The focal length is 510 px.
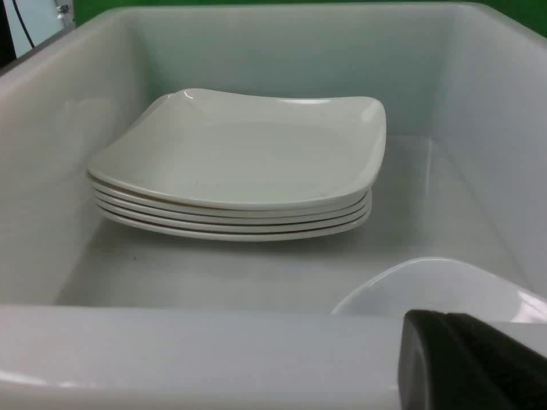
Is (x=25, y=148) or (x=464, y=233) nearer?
(x=25, y=148)

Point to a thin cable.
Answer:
(21, 22)

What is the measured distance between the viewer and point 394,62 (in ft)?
1.902

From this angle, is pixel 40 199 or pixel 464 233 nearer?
pixel 40 199

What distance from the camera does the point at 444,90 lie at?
0.578m

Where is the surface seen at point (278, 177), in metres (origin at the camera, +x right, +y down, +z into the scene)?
(0.004, -0.023, 0.444)

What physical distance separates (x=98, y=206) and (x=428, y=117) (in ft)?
1.268

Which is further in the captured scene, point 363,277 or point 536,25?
point 536,25

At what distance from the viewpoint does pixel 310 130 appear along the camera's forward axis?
20.69 inches

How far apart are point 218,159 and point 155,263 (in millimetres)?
127

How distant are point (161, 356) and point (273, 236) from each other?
0.813 feet

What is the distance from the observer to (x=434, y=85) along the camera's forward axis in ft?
1.926

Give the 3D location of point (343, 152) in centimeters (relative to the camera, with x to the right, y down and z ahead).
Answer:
(6.5, -4.9, 47.9)

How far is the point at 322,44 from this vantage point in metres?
0.575

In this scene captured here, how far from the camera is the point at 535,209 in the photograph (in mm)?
378

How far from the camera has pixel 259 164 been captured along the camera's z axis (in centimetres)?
47.0

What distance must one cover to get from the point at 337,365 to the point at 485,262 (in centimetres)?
29.8

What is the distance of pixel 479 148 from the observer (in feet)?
1.592
